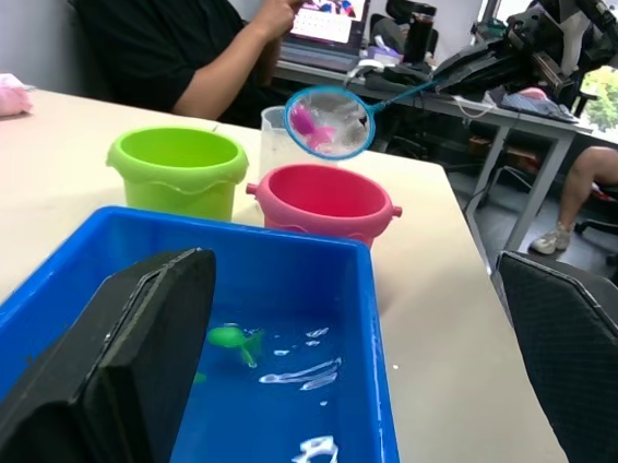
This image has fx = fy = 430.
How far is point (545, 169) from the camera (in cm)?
139.9
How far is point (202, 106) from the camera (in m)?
0.903
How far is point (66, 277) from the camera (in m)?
0.251
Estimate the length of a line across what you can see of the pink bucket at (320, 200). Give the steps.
Actual span ≈ 13.5 cm
Edge pixels: (247, 187), (399, 215)
Span in the image = √((399 − 247)² + (215 − 187)²) = 155 px
